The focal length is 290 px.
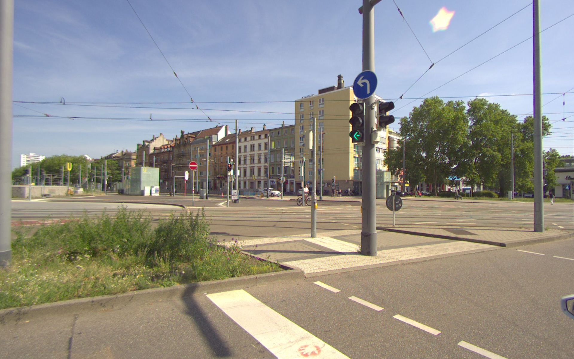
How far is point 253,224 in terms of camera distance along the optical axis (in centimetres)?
1136

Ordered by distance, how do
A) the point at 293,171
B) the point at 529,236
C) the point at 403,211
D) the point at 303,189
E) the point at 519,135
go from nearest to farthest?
the point at 529,236, the point at 403,211, the point at 303,189, the point at 519,135, the point at 293,171

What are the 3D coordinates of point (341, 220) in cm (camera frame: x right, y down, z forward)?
(228, 161, 1291)

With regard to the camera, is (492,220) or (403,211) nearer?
(492,220)

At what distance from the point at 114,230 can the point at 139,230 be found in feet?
2.80

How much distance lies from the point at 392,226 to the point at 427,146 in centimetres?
5983

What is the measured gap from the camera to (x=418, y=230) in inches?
367

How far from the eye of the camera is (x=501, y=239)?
775cm

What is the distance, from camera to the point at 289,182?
247 feet

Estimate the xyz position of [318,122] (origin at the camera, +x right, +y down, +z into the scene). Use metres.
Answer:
(6.93, -13.41, 69.82)

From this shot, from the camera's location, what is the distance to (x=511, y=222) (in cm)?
1254

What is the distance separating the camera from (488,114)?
2310 inches

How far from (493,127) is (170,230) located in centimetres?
6584

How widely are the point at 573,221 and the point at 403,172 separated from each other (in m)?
49.0

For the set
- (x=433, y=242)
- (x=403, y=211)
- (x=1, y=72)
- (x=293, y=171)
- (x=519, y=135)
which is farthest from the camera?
(x=293, y=171)

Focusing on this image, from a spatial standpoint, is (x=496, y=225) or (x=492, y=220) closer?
(x=496, y=225)

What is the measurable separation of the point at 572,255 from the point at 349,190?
57.4 m

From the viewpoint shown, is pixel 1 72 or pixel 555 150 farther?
pixel 555 150

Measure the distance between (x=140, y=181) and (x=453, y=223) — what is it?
142 feet

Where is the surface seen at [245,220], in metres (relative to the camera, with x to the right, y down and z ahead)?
(-1.82, 1.58, 12.28)

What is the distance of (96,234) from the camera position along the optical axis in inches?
242

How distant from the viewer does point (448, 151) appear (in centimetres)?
5698

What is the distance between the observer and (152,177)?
45.5m
